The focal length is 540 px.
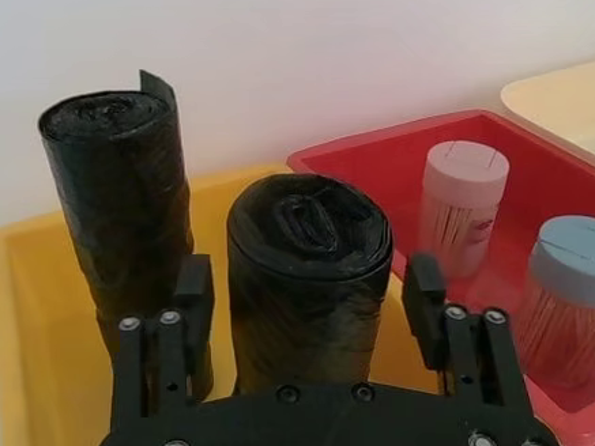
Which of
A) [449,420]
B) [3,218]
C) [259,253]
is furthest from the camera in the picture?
[3,218]

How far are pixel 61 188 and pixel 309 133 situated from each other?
24.4cm

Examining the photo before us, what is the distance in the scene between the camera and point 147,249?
223mm

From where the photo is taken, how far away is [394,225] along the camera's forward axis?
16.89 inches

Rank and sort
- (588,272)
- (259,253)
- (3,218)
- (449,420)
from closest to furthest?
(449,420) < (259,253) < (588,272) < (3,218)

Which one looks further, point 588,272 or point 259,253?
point 588,272

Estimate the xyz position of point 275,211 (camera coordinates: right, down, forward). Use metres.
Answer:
(-0.007, -0.004, 0.164)

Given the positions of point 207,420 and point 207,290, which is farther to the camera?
point 207,290

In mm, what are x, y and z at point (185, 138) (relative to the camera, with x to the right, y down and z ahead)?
(-78, -60, 376)

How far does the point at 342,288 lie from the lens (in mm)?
152

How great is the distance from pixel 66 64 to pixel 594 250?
31.2 cm

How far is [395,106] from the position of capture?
0.450m

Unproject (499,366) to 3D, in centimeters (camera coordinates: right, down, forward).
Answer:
(5.3, 3.8, 14.0)

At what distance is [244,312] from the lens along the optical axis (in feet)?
0.552

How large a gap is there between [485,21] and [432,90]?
71mm

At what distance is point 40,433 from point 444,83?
0.394m

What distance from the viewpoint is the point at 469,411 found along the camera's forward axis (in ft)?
0.373

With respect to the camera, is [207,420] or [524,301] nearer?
[207,420]

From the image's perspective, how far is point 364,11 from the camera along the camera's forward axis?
39.1cm

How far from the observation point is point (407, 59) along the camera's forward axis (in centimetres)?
43.2

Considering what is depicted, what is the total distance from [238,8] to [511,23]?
0.254 meters

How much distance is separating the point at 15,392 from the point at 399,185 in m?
0.305

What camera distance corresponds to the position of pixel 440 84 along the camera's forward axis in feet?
1.514
